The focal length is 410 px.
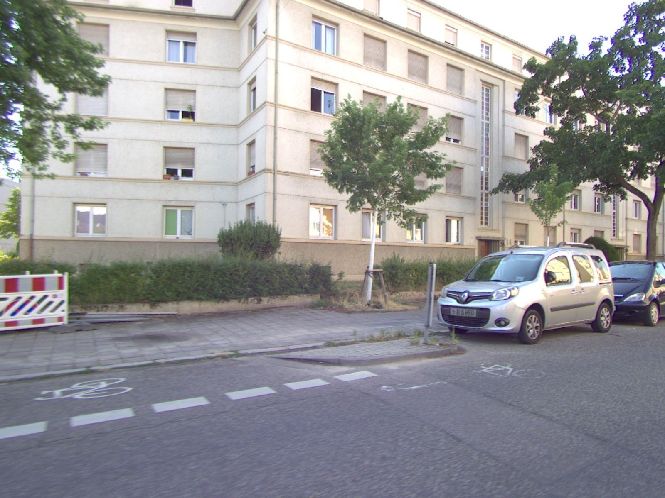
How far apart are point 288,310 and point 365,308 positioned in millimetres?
2129

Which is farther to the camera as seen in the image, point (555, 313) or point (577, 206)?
point (577, 206)

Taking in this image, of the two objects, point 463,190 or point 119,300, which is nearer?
point 119,300

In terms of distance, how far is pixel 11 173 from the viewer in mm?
9789

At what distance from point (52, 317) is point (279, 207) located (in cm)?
1233

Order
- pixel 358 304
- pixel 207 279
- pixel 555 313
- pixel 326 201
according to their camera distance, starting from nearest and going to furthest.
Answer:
pixel 555 313
pixel 207 279
pixel 358 304
pixel 326 201

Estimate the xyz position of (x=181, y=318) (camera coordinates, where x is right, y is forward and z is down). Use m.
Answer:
(-3.41, 9.07, 1.50)

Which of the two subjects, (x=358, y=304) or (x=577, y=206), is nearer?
(x=358, y=304)

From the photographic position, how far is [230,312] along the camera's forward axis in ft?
31.6

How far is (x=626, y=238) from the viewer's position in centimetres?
3839

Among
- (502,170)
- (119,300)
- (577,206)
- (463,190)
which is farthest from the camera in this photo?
(577,206)

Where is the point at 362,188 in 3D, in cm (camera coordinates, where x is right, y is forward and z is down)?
(83, 1175, -166)

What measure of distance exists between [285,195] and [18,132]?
11380mm

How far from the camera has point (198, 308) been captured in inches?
393

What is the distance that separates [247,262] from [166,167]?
16910 mm

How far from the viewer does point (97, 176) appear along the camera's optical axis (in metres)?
20.5

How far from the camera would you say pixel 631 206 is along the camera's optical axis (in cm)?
3990

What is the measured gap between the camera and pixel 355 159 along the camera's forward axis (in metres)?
12.1

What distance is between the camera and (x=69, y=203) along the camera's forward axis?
20.3m

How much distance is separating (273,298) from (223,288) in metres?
1.44

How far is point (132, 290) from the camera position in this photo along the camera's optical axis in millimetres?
9304

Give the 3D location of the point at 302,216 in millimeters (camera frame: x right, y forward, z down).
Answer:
(-1466, 19779, -1521)

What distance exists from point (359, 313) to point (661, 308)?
785 centimetres
